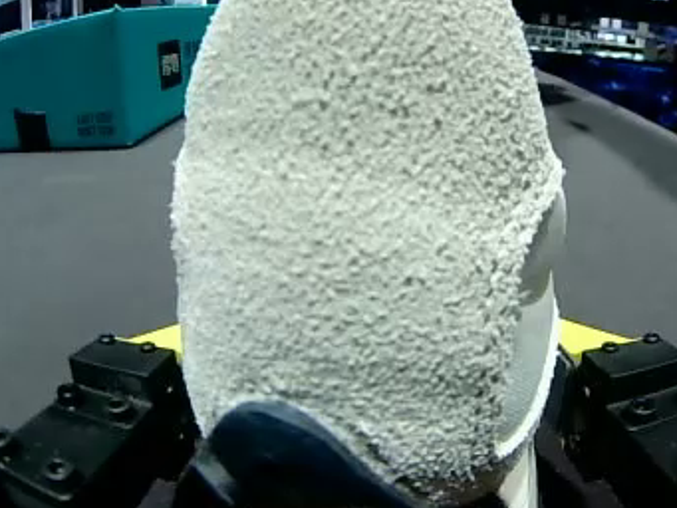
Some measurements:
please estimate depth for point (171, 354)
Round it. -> 8 cm.
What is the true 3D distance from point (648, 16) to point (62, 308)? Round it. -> 311 cm.
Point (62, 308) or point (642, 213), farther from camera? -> Point (642, 213).
